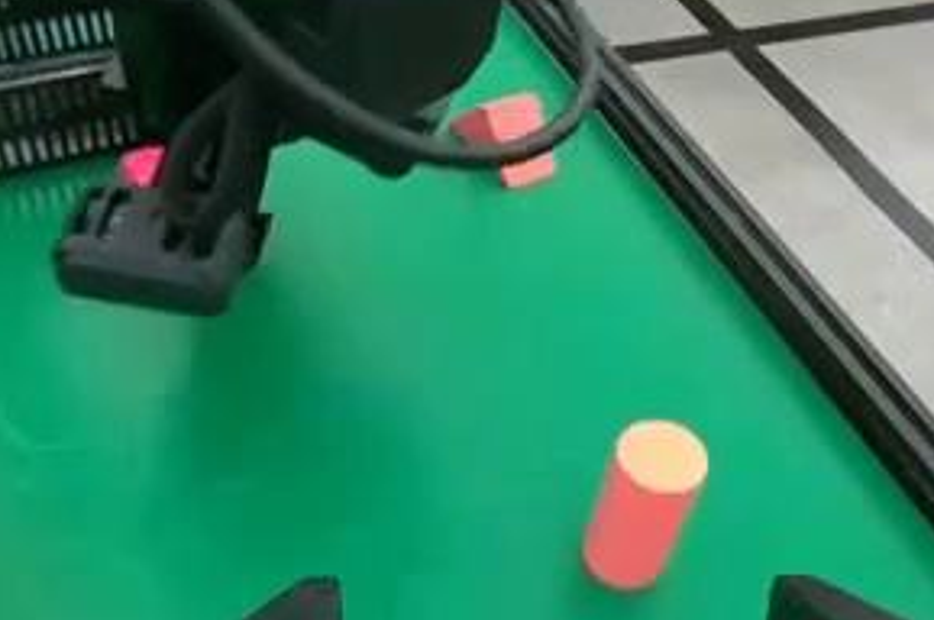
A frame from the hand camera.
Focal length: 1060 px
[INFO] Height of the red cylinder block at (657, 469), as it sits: 61 millimeters
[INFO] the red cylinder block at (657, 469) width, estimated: 27 millimeters
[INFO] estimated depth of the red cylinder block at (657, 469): 326 millimeters
